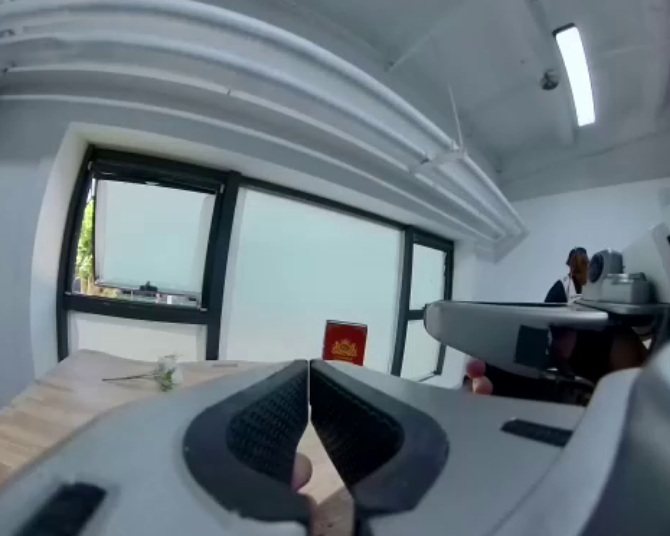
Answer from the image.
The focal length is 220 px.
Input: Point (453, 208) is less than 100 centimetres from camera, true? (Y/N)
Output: N.
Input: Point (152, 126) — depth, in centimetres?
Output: Around 70.6 centimetres.
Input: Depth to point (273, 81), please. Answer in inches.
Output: Around 28.6 inches.
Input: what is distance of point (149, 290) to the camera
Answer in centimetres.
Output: Around 116.0 centimetres.
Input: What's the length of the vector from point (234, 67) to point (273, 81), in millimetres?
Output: Around 178 millimetres.
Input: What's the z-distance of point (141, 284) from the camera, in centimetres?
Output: Around 114.4 centimetres.
